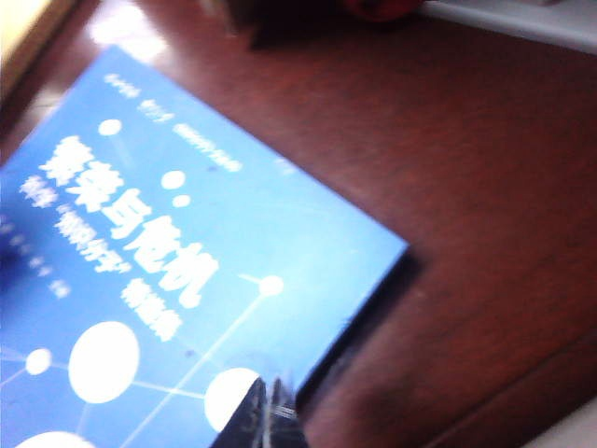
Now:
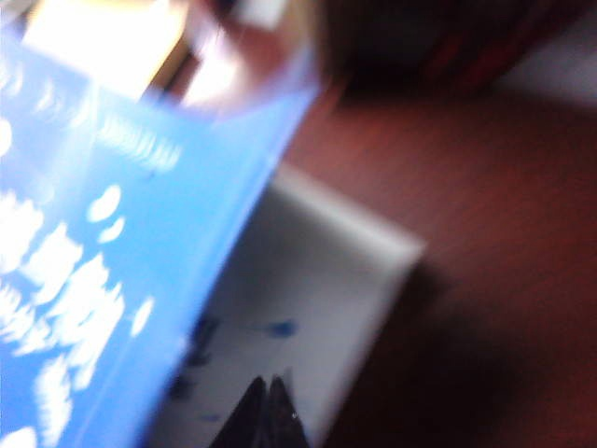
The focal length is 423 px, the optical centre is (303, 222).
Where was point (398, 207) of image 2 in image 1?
[315, 153]
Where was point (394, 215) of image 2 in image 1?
[311, 161]
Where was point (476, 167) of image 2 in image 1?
[392, 107]
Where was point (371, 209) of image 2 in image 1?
[288, 156]
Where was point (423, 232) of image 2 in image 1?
[340, 177]
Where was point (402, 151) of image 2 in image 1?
[318, 93]
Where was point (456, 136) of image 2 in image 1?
[372, 75]
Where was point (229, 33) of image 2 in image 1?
out of view
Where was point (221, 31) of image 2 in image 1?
out of view
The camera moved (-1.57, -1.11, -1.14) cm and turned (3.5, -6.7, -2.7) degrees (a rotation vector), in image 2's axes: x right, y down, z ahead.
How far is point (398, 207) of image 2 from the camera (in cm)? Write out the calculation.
Same point in image 1: (315, 153)
Lens distortion: small
With the camera's turn undone = (315, 153) rotated by (-3.5, 6.7, 2.7) degrees = (367, 181)
Shift in x = 367 − 398 = -31 px
Pixels from centre = 367 − 303 = 64 px
Depth = (focal length × move right − pixels from centre × move ahead) ÷ shift = (423 × (-1.57) − 64 × (-1.14)) ÷ (-31) = (-664.11 − (-72.96)) ÷ (-31) = -591.15 ÷ (-31) = 19.1 cm
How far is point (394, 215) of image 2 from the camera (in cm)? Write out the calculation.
Same point in image 1: (311, 161)
Lens distortion: small
With the camera's turn undone = (311, 161) rotated by (-3.5, 6.7, 2.7) degrees = (363, 188)
Shift in x = 363 − 394 = -31 px
Pixels from centre = 363 − 303 = 60 px
Depth = (focal length × move right − pixels from centre × move ahead) ÷ shift = (423 × (-1.57) − 60 × (-1.14)) ÷ (-31) = (-664.11 − (-68.4)) ÷ (-31) = -595.71 ÷ (-31) = 19.2 cm
